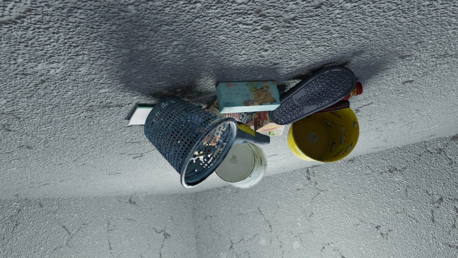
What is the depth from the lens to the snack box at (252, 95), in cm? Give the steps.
Opposite edges: (216, 98), (279, 95)
Physical size parallel to the image plane ≈ 17.6 cm
Apparent size = √((279 - 216)² + (98 - 95)²) = 63 px
Focal length ≈ 330 px
Distance = focal length · physical size / apparent size = 330 · 17.6 / 63 = 92.2 cm
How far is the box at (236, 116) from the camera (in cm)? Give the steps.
Opposite edges: (212, 106), (252, 120)
Physical size parallel to the image plane ≈ 13.5 cm
Apparent size = √((252 - 212)² + (120 - 106)²) = 42 px
Distance = focal length · physical size / apparent size = 330 · 13.5 / 42 = 106.1 cm
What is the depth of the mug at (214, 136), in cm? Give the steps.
Opposite edges: (214, 101), (215, 144)
Physical size parallel to the image plane ≈ 13.8 cm
Apparent size = √((215 - 214)² + (144 - 101)²) = 43 px
Distance = focal length · physical size / apparent size = 330 · 13.8 / 43 = 105.9 cm
